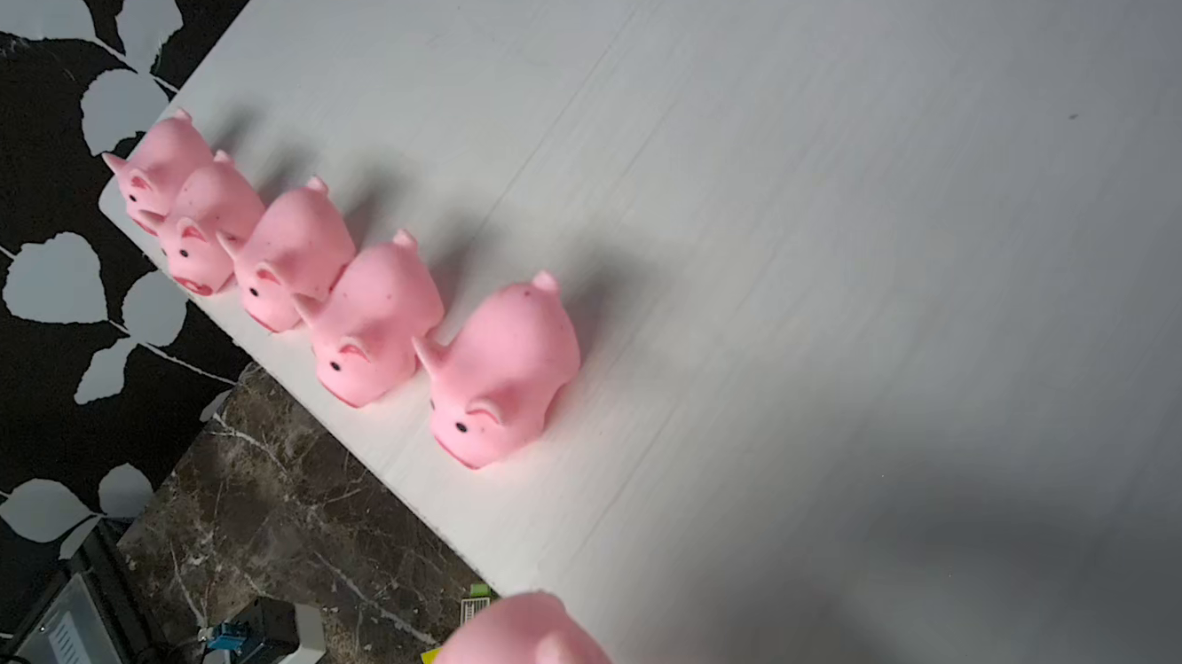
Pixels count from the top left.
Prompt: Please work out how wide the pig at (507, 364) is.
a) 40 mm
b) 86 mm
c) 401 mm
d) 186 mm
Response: a

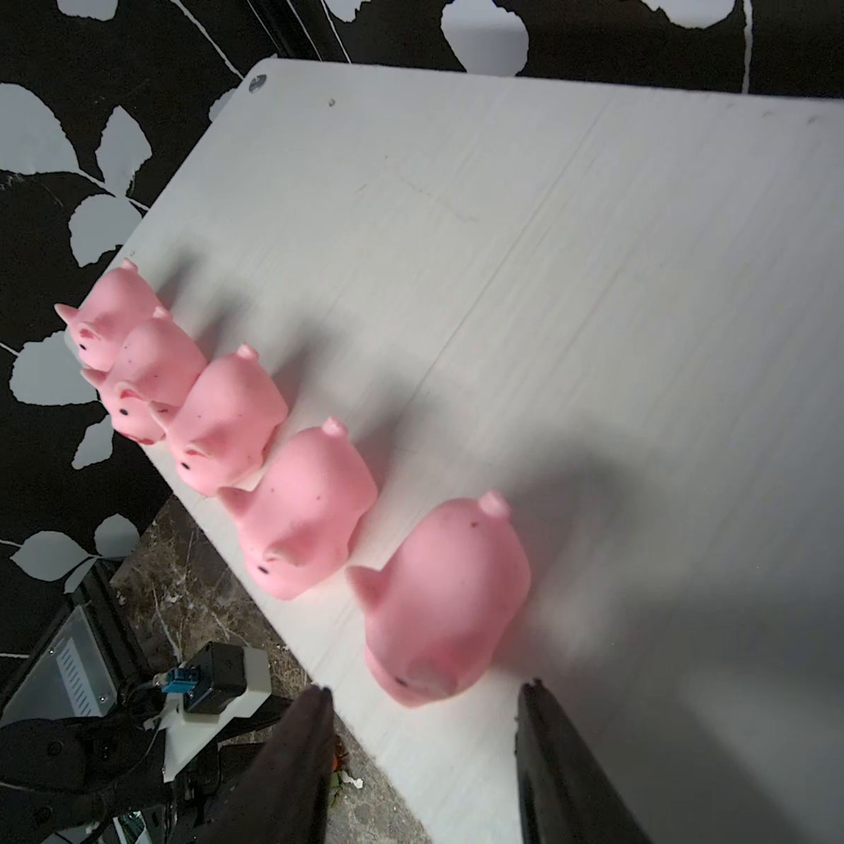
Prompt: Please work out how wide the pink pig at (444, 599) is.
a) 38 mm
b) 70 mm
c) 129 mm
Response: a

